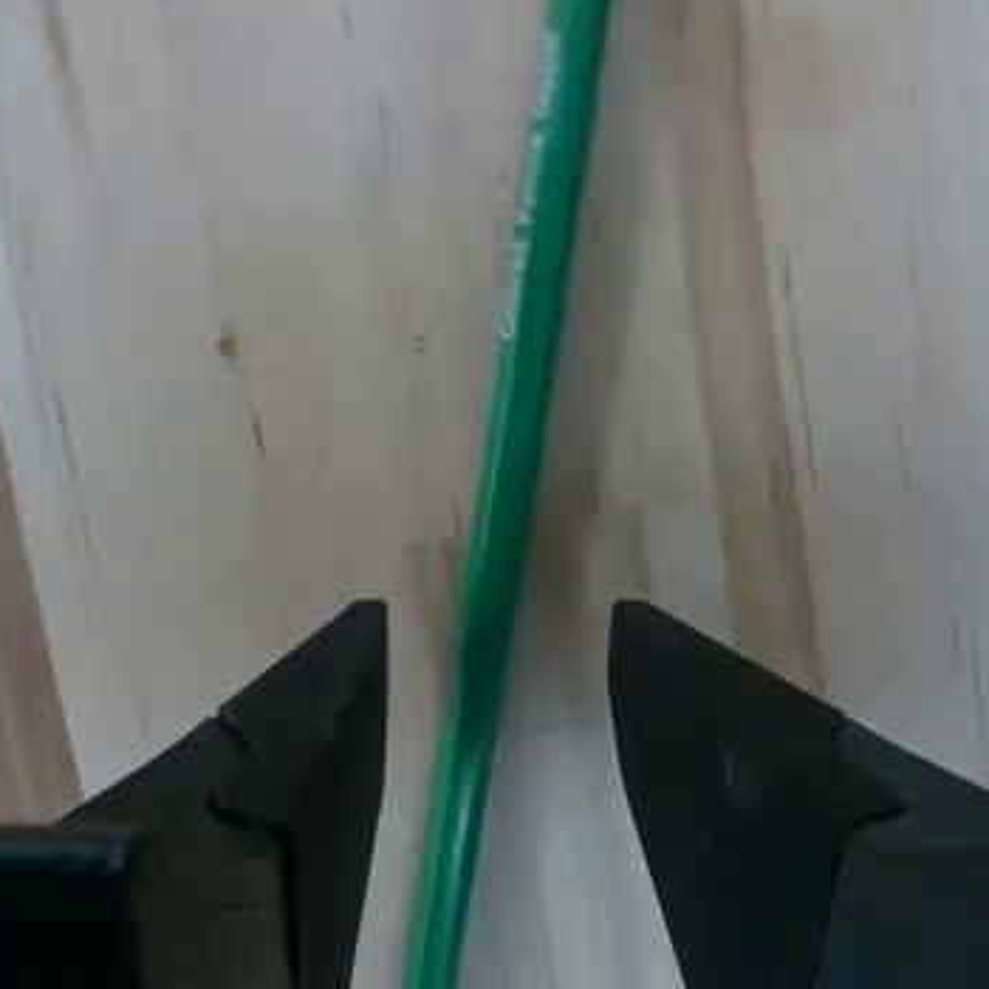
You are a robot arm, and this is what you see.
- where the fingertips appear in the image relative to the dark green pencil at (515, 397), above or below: Below.
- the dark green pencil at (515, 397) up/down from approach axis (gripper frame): 0.027 m up.
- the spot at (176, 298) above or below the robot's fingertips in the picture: Above.
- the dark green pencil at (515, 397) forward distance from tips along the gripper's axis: 0.013 m.
